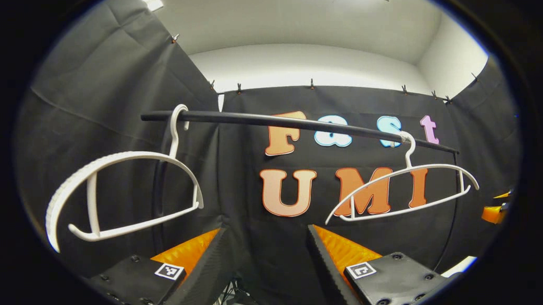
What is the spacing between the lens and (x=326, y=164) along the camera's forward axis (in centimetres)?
91.4

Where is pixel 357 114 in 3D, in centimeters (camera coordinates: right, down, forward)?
(59.5, -29.6, 103.1)

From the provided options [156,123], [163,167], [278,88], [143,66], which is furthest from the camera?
[278,88]

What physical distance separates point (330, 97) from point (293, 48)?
1.36 m

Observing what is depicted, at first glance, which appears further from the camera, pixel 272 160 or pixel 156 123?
pixel 272 160

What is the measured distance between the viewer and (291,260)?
2.697 feet

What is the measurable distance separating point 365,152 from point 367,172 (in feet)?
0.46

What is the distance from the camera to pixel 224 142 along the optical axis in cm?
106.2

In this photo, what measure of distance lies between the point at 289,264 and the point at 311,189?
0.56 metres

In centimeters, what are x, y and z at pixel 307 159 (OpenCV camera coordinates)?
(20.9, 4.9, 94.8)

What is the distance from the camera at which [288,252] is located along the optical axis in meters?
0.84

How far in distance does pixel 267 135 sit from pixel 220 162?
1.146 feet

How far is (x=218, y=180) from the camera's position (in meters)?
0.97

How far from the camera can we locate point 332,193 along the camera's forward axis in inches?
33.52

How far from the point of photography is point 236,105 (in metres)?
1.22

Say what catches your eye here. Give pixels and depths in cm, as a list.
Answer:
- black rail (299, 122): 23.9 cm

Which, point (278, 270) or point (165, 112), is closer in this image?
point (165, 112)

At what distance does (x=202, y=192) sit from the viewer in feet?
2.76
